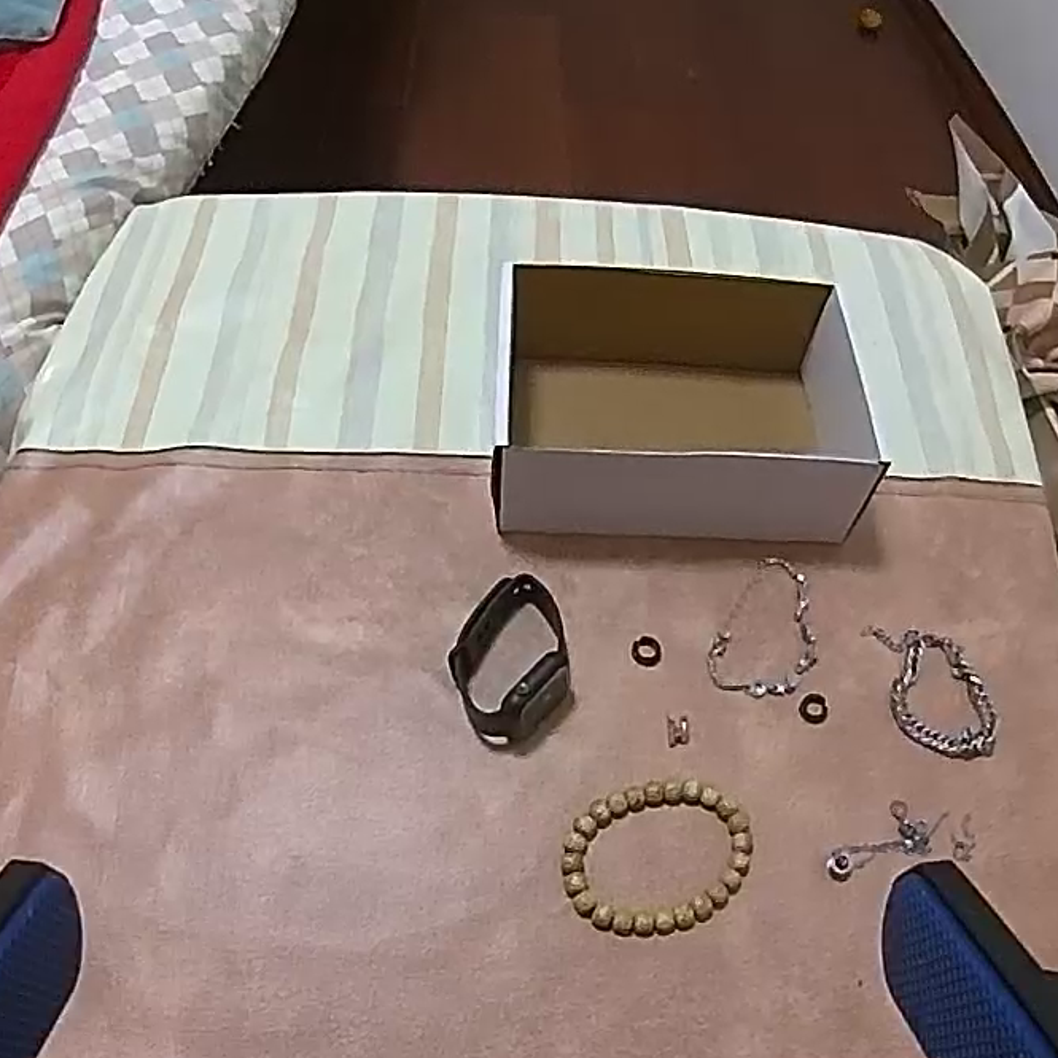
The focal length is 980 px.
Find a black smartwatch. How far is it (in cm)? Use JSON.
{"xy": [535, 699], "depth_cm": 40.9}
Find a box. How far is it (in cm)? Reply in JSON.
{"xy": [659, 404], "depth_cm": 51.8}
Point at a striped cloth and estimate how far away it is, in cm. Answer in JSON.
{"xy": [234, 318], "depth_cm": 55.1}
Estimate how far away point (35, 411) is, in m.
0.517
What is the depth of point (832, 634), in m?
0.451
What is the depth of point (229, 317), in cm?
55.2
